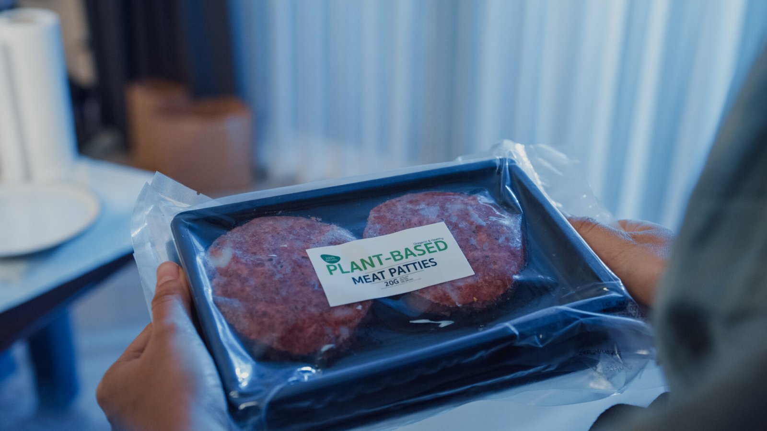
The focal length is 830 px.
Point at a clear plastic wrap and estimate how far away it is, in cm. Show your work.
Position in the image: (397, 329)
Edge pixels: (144, 287), (627, 294)
Apparent span = √((627 - 144)² + (294 - 287)²) = 483 px
Physical span ≈ 29.9 cm
Depth = focal length × physical span / apparent span = 830 × 29.9 / 483 = 51.4 cm
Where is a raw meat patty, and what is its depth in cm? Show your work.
Position in the image: (281, 287)
Edge pixels: (233, 229), (334, 350)
Apparent span = √((334 - 233)² + (350 - 229)²) = 158 px
Physical span ≈ 9.6 cm
Depth = focal length × physical span / apparent span = 830 × 9.6 / 158 = 50.4 cm
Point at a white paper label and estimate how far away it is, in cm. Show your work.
Position in the image: (389, 265)
Edge pixels: (317, 275), (462, 252)
Apparent span = √((462 - 317)² + (275 - 252)²) = 147 px
Physical span ≈ 9.4 cm
Depth = focal length × physical span / apparent span = 830 × 9.4 / 147 = 53.1 cm
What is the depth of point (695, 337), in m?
0.359
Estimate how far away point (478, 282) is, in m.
0.527
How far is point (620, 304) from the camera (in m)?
0.509
